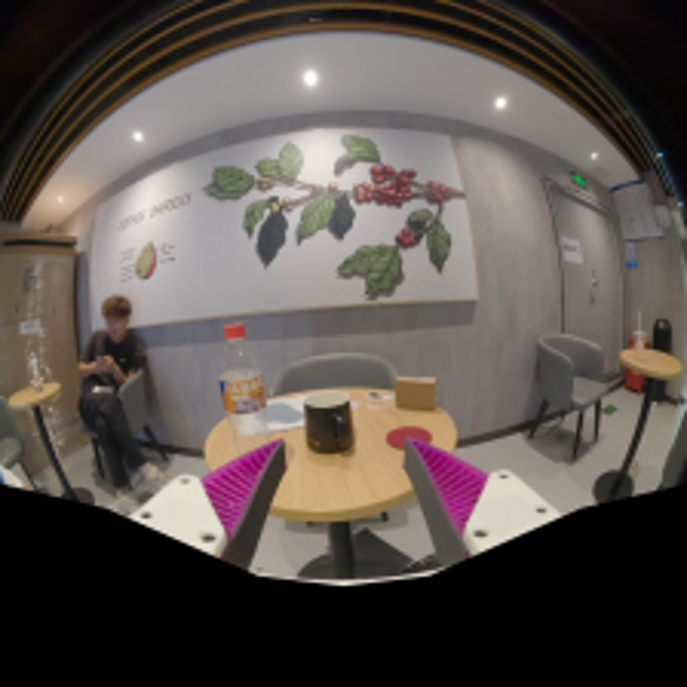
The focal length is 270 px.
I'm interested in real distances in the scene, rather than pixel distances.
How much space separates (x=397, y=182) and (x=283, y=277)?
909 millimetres

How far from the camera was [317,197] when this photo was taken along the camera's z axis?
4.655 ft

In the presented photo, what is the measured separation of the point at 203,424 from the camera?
1.655 metres

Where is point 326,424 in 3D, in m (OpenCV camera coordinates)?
(-0.030, 0.145, 0.457)

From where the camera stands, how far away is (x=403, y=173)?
4.612 ft

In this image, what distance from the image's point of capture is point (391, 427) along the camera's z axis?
54.7cm

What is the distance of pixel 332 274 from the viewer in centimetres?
148.6

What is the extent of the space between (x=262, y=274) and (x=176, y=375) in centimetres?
94.3

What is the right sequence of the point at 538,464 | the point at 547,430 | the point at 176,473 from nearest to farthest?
the point at 538,464, the point at 176,473, the point at 547,430

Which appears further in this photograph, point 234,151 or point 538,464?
point 234,151

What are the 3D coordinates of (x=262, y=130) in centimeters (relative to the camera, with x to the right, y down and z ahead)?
(-56.4, -146.4, 134.2)

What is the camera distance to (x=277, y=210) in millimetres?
1423

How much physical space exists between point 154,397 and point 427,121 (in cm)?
289.9

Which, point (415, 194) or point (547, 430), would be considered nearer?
point (415, 194)

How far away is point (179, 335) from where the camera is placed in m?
1.558

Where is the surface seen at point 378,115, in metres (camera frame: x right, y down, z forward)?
(0.247, -1.608, 1.359)

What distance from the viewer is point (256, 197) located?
4.613 feet

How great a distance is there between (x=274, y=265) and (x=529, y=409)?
83.88 inches

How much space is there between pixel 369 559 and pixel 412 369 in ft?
3.715

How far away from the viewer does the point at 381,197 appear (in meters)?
1.427

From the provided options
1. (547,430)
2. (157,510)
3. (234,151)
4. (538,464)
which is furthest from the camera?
(547,430)

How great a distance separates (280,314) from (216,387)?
2.177ft
